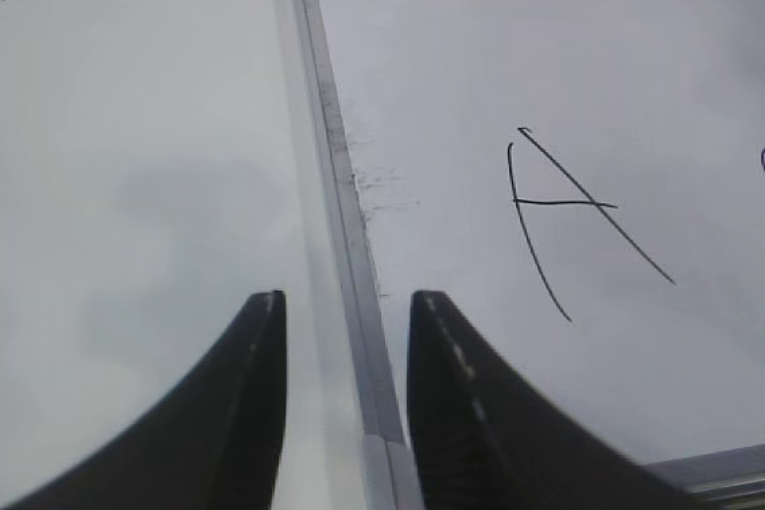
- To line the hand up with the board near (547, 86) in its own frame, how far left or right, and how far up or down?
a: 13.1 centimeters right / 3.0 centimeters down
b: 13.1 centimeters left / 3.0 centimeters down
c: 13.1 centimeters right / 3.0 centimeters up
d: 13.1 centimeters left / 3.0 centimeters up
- a: 13.1 centimeters right / 3.0 centimeters down
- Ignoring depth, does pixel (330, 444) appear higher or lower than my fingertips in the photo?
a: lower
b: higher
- a: lower
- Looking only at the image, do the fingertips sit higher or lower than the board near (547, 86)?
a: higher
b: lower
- b: lower
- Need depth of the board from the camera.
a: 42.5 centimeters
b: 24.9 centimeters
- a: 42.5 centimeters
